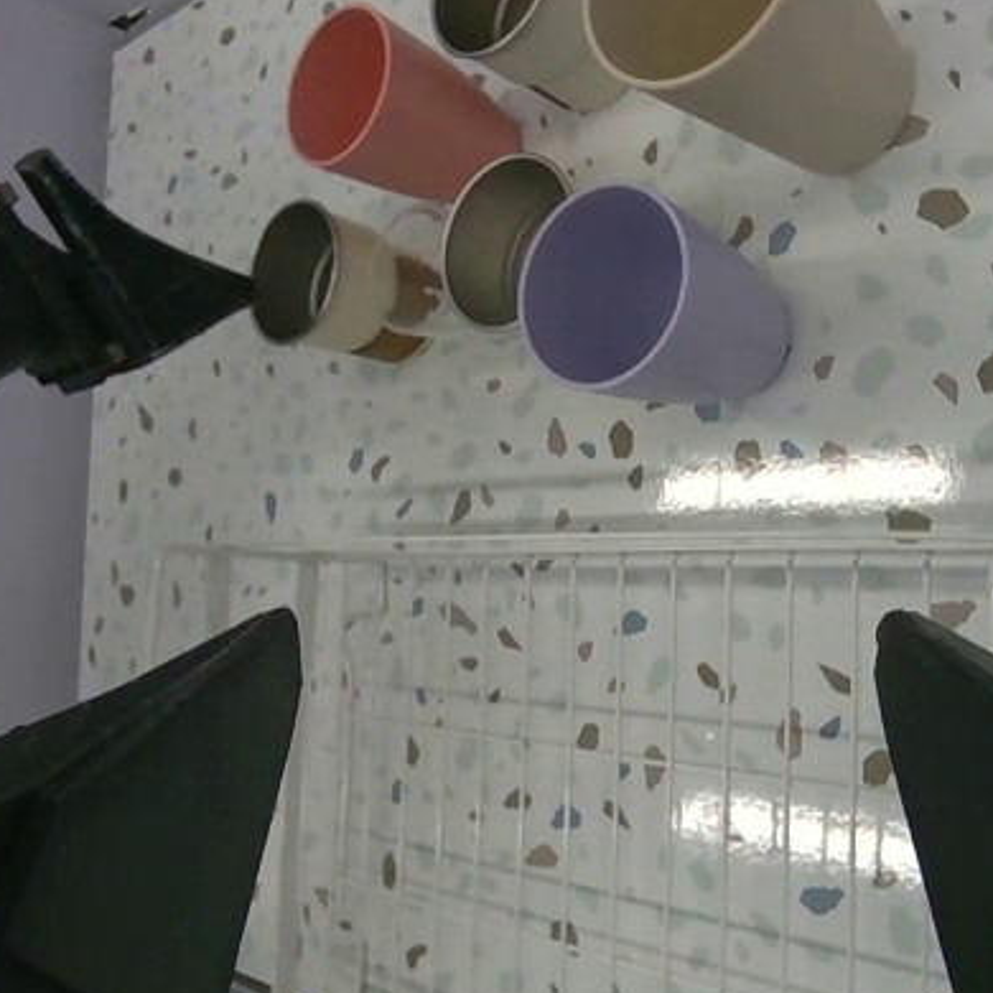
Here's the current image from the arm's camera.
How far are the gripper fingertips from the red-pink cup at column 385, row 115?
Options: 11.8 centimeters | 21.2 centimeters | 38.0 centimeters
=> 38.0 centimeters
